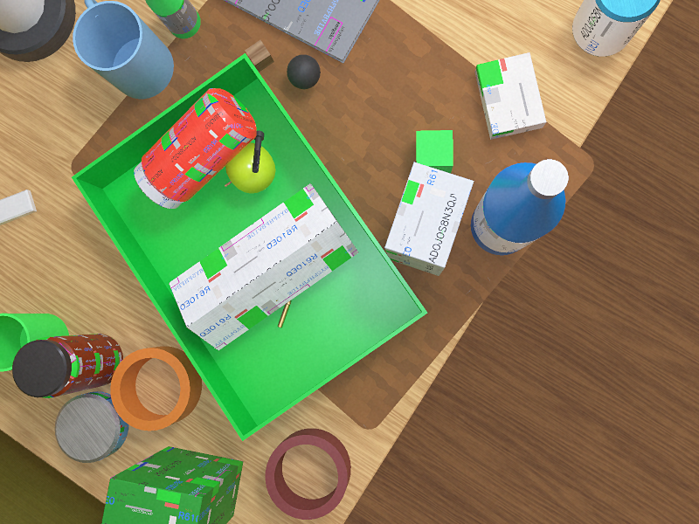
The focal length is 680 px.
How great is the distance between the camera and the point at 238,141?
0.784m

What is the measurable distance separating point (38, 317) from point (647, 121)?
5.025 ft

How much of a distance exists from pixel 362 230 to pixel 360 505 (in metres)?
1.107

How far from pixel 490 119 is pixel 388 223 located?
17.9cm

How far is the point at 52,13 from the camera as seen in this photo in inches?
35.25

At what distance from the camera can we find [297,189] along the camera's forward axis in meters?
0.880

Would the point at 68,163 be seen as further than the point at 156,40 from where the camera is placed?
Yes

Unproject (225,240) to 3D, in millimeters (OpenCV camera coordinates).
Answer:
(-160, -28, 883)

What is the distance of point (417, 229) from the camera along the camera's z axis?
709mm

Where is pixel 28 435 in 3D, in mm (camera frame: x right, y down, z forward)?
(-418, 226, 891)

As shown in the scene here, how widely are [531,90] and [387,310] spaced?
1.061 feet

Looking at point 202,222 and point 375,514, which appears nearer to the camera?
point 202,222

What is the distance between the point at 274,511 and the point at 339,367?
0.197 m

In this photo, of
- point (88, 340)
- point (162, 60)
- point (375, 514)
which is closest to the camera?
point (88, 340)

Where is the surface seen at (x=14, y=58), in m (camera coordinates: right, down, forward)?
(-0.451, -0.273, 0.921)

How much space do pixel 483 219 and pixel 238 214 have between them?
0.328 m

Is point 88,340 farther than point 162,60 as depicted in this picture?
No

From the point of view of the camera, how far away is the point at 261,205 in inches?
34.75

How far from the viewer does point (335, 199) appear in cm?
87.4

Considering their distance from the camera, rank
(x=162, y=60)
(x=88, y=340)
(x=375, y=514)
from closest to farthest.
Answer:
(x=88, y=340)
(x=162, y=60)
(x=375, y=514)

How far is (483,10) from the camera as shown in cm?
87.9

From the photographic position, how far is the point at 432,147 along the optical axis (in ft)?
2.714

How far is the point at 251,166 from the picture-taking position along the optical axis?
824 millimetres
